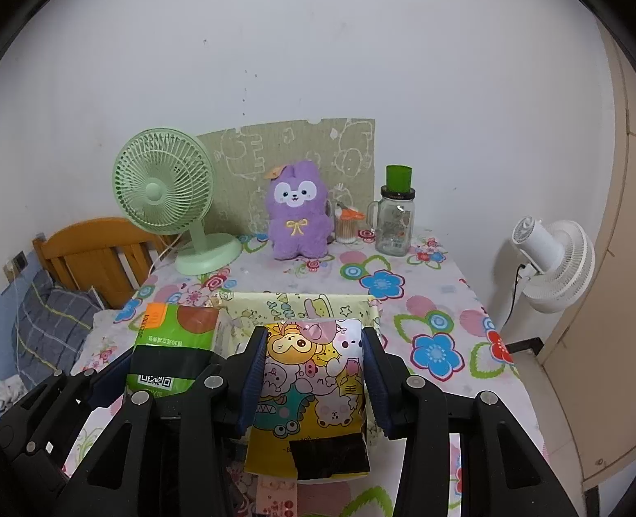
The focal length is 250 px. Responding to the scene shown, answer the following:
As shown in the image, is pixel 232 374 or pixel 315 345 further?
pixel 315 345

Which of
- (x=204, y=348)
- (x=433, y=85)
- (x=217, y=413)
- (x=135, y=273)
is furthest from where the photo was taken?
(x=135, y=273)

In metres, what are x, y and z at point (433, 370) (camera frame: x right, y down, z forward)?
(0.155, 0.147, 0.287)

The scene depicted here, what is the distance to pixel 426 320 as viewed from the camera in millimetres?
365

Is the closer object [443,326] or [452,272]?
[443,326]

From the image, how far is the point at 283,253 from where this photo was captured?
534 mm

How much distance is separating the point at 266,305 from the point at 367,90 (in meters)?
0.513

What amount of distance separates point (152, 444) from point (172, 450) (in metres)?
0.018

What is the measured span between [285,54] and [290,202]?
0.360 meters

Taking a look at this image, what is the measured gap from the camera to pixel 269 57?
43.7 centimetres

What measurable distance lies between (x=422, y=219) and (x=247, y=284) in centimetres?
47.9

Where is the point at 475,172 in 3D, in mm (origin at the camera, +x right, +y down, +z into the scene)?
(428, -239, 563)

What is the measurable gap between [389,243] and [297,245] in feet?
0.638

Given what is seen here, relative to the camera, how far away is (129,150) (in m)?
0.329

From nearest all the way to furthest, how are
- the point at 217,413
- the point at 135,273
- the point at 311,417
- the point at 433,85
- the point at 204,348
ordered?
the point at 217,413
the point at 311,417
the point at 204,348
the point at 433,85
the point at 135,273

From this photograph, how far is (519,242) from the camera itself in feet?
1.681

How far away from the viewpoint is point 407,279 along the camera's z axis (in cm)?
46.2

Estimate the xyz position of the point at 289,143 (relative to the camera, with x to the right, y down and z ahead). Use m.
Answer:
(-0.066, -0.273, 0.555)

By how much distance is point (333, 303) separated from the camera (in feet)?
0.926

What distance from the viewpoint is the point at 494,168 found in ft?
1.804

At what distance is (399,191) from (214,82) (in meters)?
0.502

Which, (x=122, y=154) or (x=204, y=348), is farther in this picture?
(x=122, y=154)

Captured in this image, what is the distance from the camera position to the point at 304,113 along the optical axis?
515 millimetres
